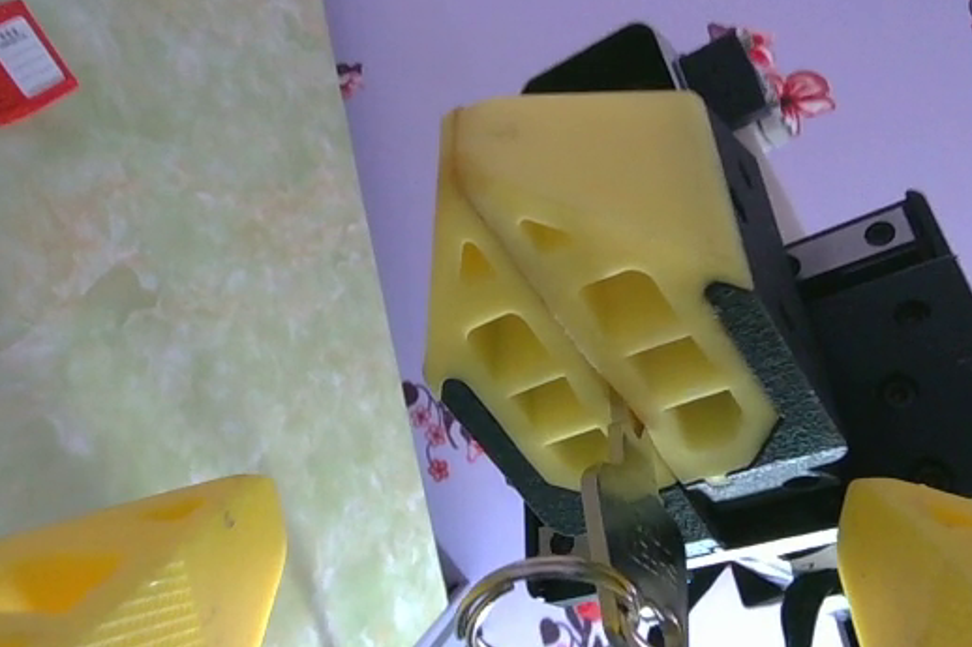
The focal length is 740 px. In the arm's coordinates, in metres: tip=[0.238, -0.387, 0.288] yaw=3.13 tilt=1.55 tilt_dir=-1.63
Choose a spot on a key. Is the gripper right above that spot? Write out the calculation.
Key: pixel (635, 550)
Going straight down, the gripper lands at: (560, 467)
Offset right in the image: about 0.010 m
Offset up in the image: about -0.007 m
Image right, in the arm's axes = (cos(yaw), sin(yaw)) = (cos(3.13), sin(3.13)) = (-1.000, 0.012)
Image up, in the arm's axes = (-sin(yaw), cos(yaw)) = (-0.012, -1.000)
Move = offset right * image right + offset up * image up = 0.010 * (-1.000, 0.012) + (-0.007) * (-0.012, -1.000) = (-0.010, 0.007) m
New position = tip + move = (0.238, -0.387) + (-0.010, 0.007) = (0.228, -0.380) m
Distance to move = sqrt((-0.010)^2 + 0.007^2) = 0.012 m
Lined up (within 0.02 m)? 0.012 < 0.02, so yes
